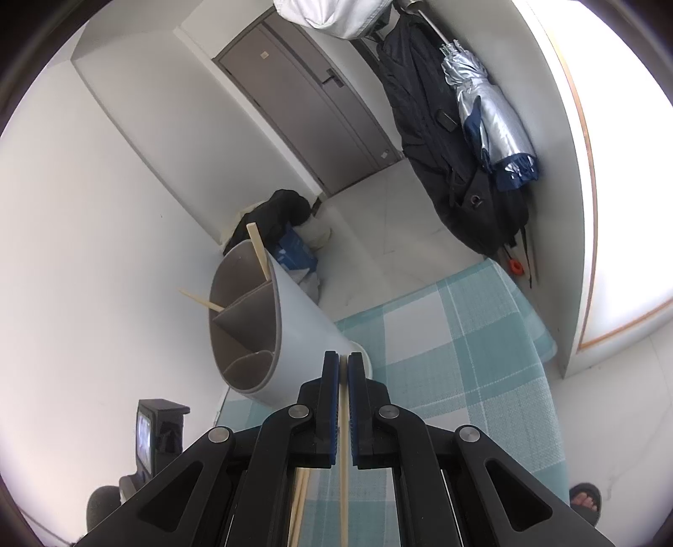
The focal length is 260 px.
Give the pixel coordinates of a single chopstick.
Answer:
(344,441)

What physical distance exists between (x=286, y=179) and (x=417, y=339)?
2.23 metres

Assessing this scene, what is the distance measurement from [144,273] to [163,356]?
1.209 ft

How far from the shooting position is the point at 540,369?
156mm

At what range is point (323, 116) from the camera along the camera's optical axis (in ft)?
6.45

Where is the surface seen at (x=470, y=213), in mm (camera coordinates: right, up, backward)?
(196, 123, -356)

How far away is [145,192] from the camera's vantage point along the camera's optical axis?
0.95 m

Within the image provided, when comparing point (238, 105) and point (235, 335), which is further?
point (238, 105)

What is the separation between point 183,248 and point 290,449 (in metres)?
1.32

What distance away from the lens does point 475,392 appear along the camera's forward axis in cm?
18.3

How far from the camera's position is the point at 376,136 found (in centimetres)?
204.6

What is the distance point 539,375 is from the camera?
6.05 inches

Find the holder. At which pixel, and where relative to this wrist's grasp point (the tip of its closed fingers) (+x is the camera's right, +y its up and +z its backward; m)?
(268, 337), offset (-0.074, -0.008, -0.114)

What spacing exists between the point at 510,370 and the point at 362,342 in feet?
0.58

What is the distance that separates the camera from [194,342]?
3.354 feet

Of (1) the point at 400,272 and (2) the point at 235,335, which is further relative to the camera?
(1) the point at 400,272

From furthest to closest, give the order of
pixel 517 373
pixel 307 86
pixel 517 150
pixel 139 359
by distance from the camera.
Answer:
pixel 307 86 → pixel 139 359 → pixel 517 150 → pixel 517 373

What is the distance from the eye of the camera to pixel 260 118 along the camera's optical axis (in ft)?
6.47

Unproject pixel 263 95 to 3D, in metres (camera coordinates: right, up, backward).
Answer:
(-0.762, 1.846, -1.830)
